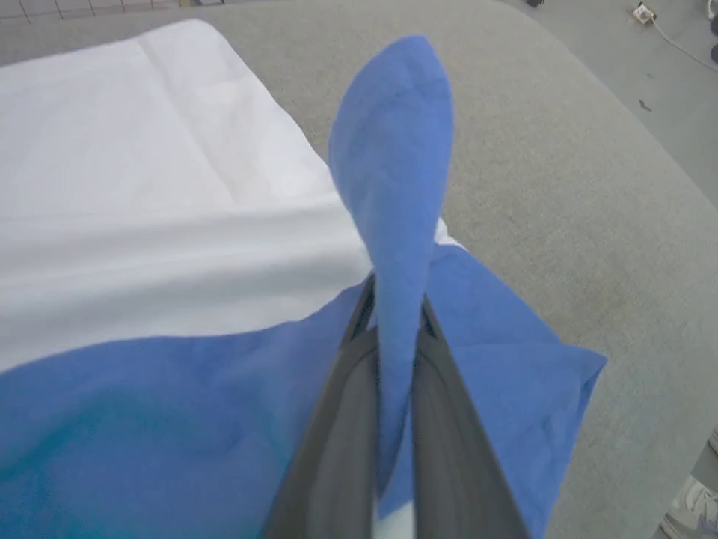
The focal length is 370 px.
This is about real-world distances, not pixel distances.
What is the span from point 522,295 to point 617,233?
0.125 metres

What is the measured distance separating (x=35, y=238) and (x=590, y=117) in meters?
0.432

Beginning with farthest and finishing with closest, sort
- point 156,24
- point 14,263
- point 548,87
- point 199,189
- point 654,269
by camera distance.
point 548,87 → point 654,269 → point 156,24 → point 199,189 → point 14,263

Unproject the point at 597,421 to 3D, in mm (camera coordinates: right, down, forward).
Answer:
(146, 93, 217)

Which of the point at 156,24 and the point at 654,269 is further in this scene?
the point at 654,269

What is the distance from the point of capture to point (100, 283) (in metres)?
0.159

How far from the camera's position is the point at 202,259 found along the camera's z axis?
17.5cm

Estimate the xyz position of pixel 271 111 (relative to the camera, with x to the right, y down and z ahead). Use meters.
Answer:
(-0.053, -0.096, 0.222)

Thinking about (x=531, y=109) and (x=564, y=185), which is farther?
(x=531, y=109)

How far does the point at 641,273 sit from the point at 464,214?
0.161 m

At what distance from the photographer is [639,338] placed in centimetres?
24.9

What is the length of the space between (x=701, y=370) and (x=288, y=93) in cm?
36.6

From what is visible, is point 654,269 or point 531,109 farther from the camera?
point 531,109

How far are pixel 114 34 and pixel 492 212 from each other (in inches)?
10.44

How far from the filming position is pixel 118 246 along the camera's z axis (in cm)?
16.6

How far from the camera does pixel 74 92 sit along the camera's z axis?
194 mm

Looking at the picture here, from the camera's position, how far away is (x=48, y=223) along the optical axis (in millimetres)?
162

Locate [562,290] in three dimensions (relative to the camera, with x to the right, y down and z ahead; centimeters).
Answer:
(13.5, 1.4, 23.8)

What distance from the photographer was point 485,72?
316 millimetres

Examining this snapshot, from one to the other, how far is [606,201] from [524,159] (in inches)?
3.24

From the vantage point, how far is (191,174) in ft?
0.623

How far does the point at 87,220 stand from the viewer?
16.7 cm

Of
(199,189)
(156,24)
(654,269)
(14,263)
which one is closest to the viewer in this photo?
(14,263)
